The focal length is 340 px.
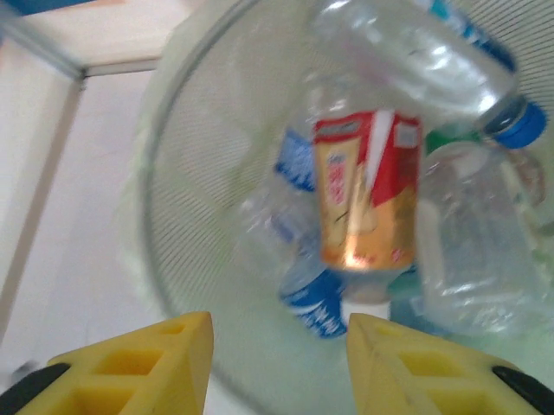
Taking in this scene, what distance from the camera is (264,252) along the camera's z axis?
0.244 m

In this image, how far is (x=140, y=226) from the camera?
0.629 feet

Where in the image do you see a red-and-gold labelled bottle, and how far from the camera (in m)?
(365,203), 0.191 m

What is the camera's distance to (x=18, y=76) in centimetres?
65.7

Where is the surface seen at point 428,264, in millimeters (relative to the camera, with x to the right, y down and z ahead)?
(92, 34, 203)

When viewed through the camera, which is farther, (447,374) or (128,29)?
(128,29)

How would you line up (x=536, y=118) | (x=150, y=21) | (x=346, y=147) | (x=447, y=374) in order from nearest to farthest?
(x=447, y=374) < (x=346, y=147) < (x=536, y=118) < (x=150, y=21)

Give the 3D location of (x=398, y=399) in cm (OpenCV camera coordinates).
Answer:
(2.1, 3.3, 5.8)

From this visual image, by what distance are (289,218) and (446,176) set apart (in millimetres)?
105

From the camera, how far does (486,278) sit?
188 mm

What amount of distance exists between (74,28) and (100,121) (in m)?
0.172

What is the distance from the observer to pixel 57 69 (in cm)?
71.9

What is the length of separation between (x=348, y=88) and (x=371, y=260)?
127 mm

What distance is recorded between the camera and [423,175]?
22.3 centimetres

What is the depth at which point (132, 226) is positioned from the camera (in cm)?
19.0

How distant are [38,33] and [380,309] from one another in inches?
31.51

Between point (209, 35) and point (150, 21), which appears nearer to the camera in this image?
point (209, 35)

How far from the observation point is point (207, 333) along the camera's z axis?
89 mm
